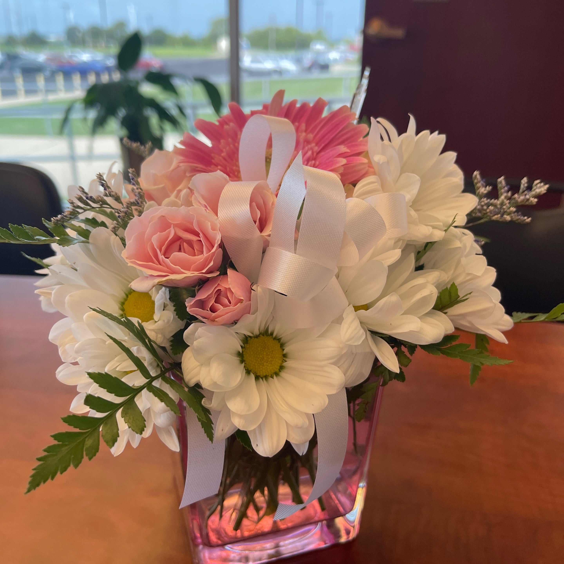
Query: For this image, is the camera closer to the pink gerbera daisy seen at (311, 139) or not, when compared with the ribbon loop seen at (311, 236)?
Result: No.
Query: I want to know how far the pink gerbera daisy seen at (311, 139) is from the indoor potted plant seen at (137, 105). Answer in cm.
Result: Straight line: 134.6 cm.
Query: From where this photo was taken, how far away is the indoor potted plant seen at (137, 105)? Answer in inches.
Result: 66.2 in from the camera.
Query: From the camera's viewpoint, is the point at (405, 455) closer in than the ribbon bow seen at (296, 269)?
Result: No.
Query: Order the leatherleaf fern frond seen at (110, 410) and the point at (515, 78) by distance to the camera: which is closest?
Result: The leatherleaf fern frond seen at (110, 410) is closer.
